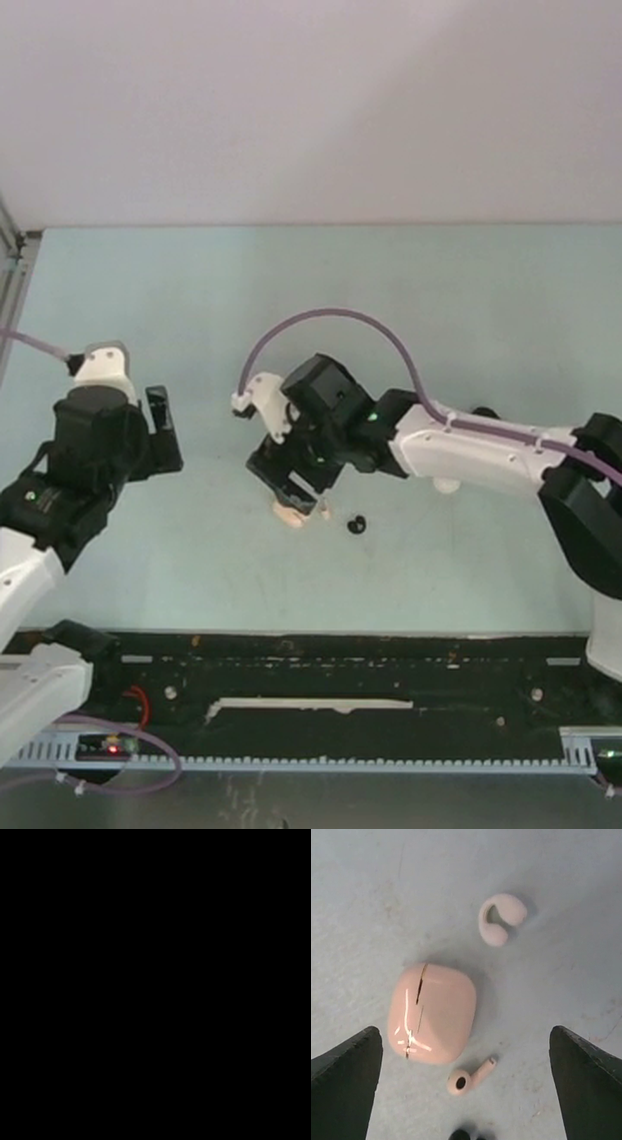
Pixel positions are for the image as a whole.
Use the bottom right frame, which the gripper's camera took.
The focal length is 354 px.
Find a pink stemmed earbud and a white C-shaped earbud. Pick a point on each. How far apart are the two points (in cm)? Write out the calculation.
Pink stemmed earbud: pixel (471, 1077), depth ≈ 20.8 cm
White C-shaped earbud: pixel (516, 909), depth ≈ 18.0 cm
Difference across the image ≈ 9.5 cm
Depth difference = 20.8 - 18.0 = 2.8 cm
Distance = √(difference across the image² + depth difference²) = √(9.5² + 2.8²) = 9.9 cm
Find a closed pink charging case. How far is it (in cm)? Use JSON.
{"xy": [431, 1012], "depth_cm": 18.2}
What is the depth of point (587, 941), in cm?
19.2
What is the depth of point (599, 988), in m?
0.197
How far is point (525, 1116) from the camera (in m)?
0.215
